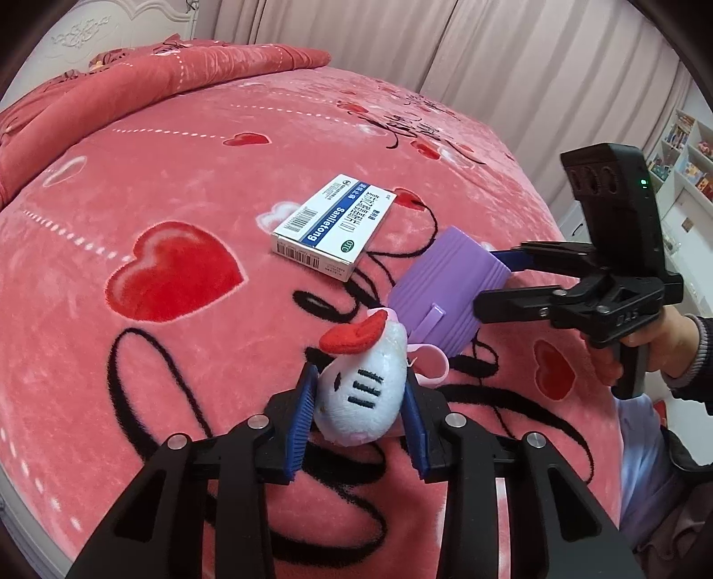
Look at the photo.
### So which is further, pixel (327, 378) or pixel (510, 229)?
pixel (510, 229)

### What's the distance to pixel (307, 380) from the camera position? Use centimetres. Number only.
10.2

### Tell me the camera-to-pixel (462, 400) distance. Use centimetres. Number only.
15.0

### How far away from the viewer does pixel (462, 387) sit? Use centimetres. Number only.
15.7

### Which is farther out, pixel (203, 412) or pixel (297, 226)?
pixel (297, 226)

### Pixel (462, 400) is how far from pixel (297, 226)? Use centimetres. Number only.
15.2

